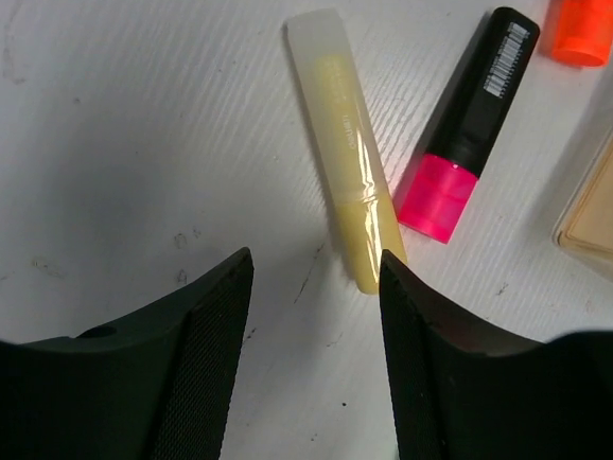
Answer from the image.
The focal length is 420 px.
the pink-ended highlighter seen at (459, 147) lateral side relative to the gripper: right
hand lateral shift for the orange cap seen at (593, 0) (millimetres; positive means right): 120
the pink-ended highlighter seen at (459, 147) along-axis distance ahead of gripper (millimetres): 52
the orange cap seen at (593, 0) offset from the jaw tips along pointing direction (millimetres): 104
